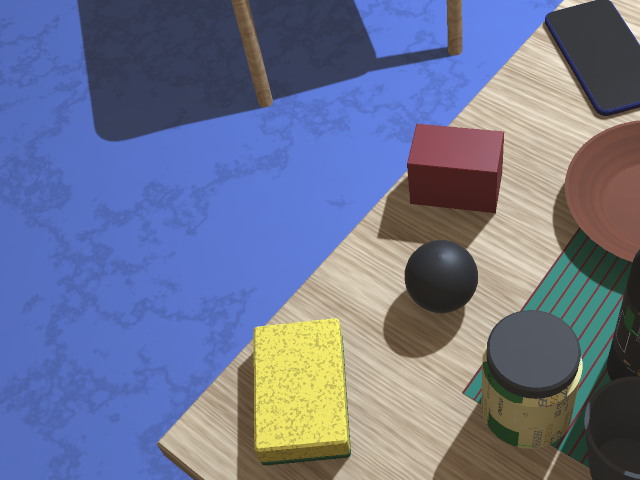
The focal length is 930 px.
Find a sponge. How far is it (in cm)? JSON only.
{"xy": [300, 393], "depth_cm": 71.8}
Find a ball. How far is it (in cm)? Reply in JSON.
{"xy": [441, 276], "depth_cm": 73.3}
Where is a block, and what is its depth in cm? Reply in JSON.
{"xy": [455, 167], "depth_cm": 79.1}
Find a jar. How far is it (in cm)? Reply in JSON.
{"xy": [530, 378], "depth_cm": 62.5}
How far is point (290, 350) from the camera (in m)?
0.741
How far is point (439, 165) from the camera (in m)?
0.794
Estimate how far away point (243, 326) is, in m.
1.500
